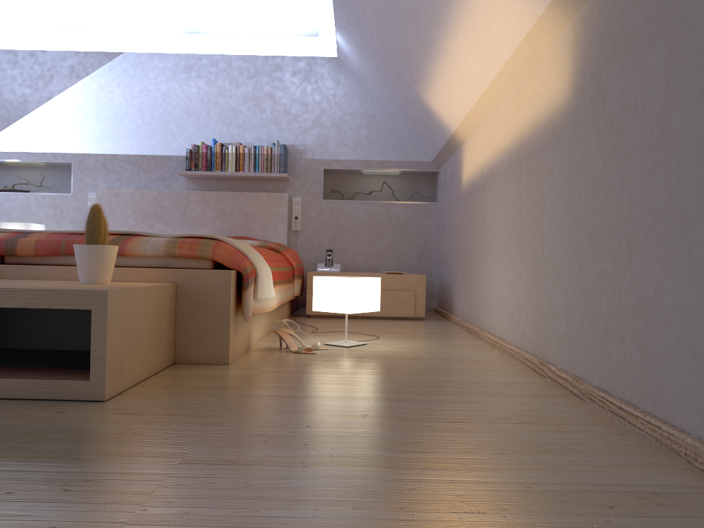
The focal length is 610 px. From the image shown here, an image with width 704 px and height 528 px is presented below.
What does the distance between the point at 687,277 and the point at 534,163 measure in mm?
1238

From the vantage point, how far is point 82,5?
15.8ft

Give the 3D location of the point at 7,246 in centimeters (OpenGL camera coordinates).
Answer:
(-135, 7, -240)

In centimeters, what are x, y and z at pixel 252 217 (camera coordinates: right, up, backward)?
(-85, 40, -524)

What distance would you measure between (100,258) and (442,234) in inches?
134

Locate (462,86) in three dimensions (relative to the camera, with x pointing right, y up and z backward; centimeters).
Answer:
(61, 98, -339)

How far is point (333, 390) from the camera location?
1888 mm

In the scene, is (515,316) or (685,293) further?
(515,316)

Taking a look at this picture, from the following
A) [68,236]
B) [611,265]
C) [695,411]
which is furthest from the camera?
[68,236]

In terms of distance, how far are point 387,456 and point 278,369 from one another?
1.05 meters

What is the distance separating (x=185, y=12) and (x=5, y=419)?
13.8 ft

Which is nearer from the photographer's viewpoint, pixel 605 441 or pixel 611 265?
pixel 605 441

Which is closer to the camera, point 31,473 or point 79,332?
point 31,473

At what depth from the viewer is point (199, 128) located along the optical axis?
17.5 ft

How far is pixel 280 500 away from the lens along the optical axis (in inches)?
39.6

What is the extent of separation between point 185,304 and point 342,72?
11.7 ft

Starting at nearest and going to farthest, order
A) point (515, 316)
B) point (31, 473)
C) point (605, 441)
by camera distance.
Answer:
point (31, 473), point (605, 441), point (515, 316)

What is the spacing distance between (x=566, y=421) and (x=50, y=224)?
16.4ft

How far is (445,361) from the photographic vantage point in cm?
253

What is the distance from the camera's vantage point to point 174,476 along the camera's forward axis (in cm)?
111

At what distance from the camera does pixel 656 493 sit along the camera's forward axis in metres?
1.08

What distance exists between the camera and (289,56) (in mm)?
5341

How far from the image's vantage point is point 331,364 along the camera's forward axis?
7.85 ft
